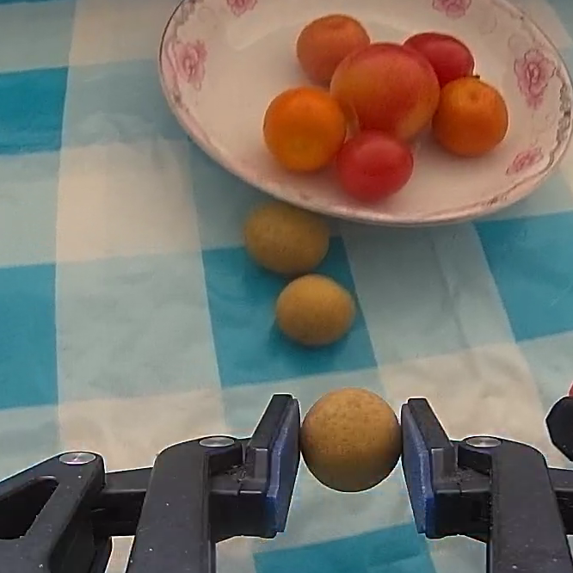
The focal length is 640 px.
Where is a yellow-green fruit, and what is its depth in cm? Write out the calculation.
Pixel: (348, 434)
Edge pixels: (350, 388), (350, 491)
Size in pixels = 491 - 388 = 103 px
Real size ~ 2.4 cm
Depth = focal length * real size / size in pixels = 640 * 2.4 / 103 = 14.9 cm
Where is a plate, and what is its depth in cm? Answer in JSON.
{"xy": [229, 39], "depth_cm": 28.8}
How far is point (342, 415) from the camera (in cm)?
14.3
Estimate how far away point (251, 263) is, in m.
0.241
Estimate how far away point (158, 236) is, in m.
0.240
